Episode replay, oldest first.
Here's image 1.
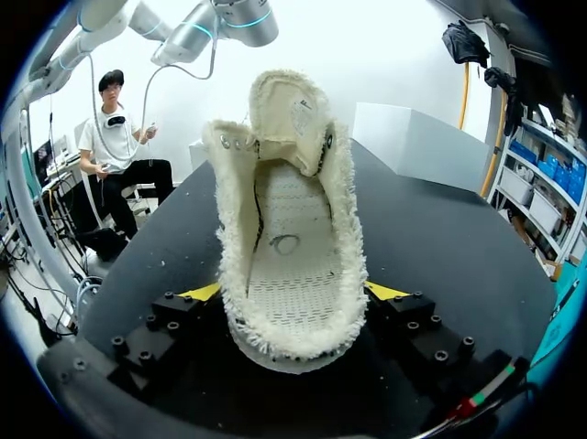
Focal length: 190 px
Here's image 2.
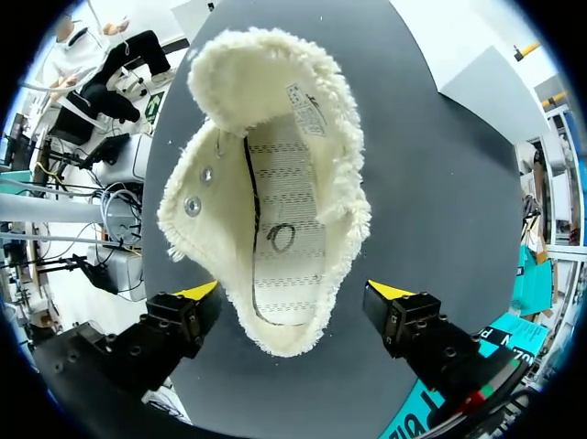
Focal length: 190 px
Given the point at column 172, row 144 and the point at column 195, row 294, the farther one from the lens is the point at column 172, row 144.
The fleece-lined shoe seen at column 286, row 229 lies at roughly 16.4 centimeters from the camera.
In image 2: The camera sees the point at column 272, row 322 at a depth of 16.0 centimeters.
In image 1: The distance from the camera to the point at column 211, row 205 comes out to 21.1 centimeters.
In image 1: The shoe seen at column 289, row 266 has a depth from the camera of 13.1 centimeters.
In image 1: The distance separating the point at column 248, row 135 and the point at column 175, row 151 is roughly 182.3 centimeters.
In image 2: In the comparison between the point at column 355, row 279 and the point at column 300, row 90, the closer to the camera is the point at column 300, row 90.
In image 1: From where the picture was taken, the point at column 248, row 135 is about 15.6 centimeters away.
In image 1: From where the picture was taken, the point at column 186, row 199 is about 21.9 centimeters away.
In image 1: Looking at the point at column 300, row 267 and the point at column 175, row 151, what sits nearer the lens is the point at column 300, row 267.
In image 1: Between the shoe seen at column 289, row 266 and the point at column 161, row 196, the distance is 149.7 centimeters.
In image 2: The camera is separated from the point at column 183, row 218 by 8.1 centimeters.
